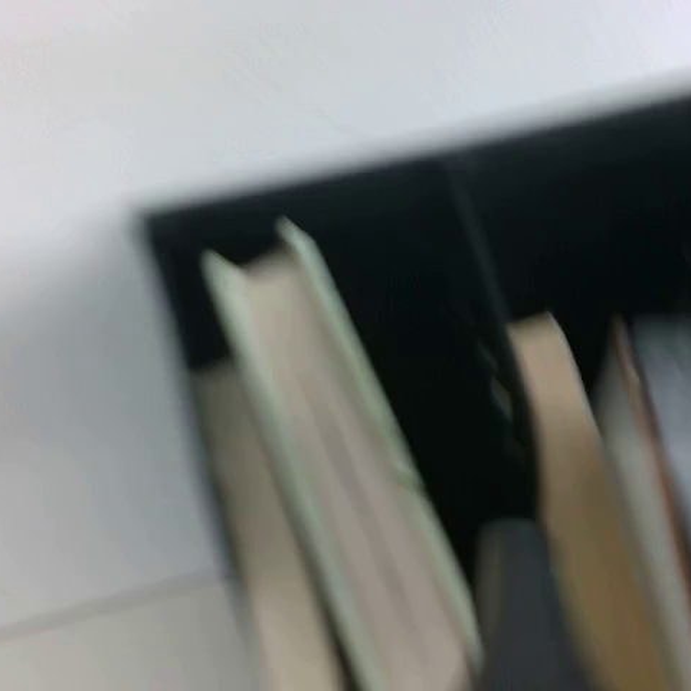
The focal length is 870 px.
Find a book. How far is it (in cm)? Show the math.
Location: (295, 651)
Edges: (231, 540), (290, 523)
Apparent span = sqrt((290 - 231)**2 + (540 - 523)**2) = 61 px
Real span ~ 1.4 cm
Depth = focal length * real span / apparent span = 870 * 1.4 / 61 = 20.0 cm
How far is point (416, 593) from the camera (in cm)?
18.0
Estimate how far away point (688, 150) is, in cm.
27.7
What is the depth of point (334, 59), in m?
0.49
